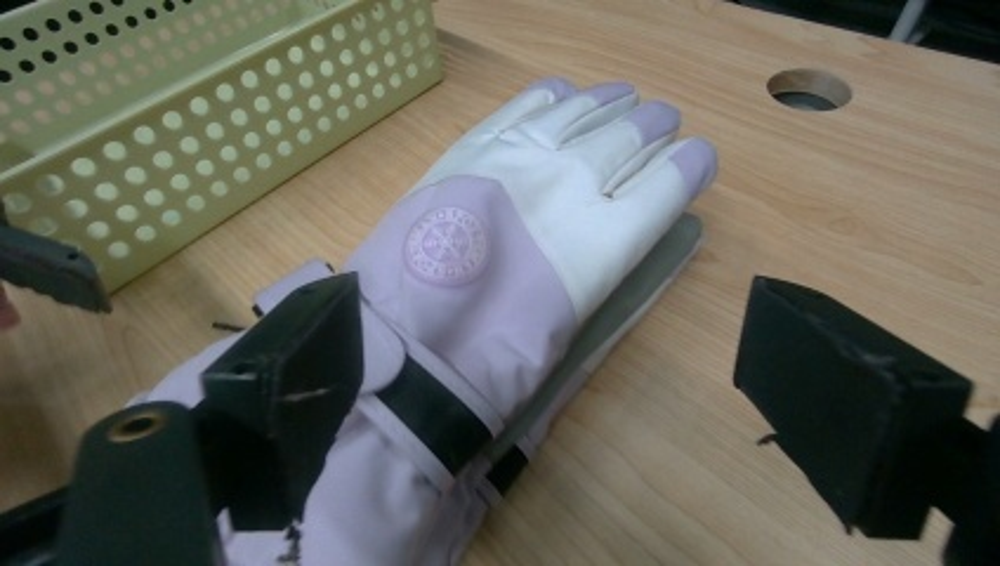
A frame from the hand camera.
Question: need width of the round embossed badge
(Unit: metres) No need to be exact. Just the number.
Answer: 0.03

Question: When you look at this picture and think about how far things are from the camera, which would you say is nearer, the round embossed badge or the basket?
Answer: round embossed badge

